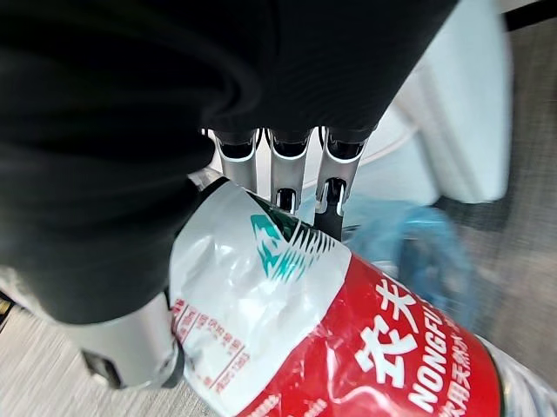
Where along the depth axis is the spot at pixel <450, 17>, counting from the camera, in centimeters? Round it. 27 cm
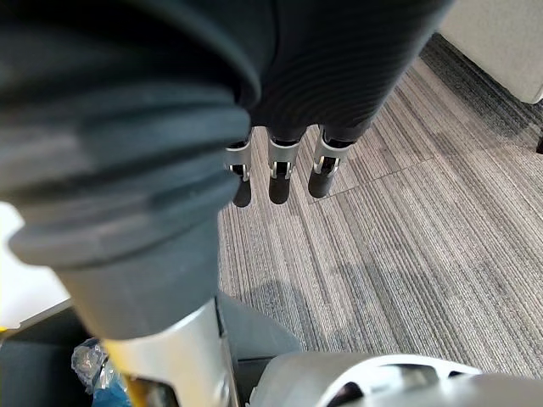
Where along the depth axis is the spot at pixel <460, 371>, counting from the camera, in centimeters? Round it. 8 cm
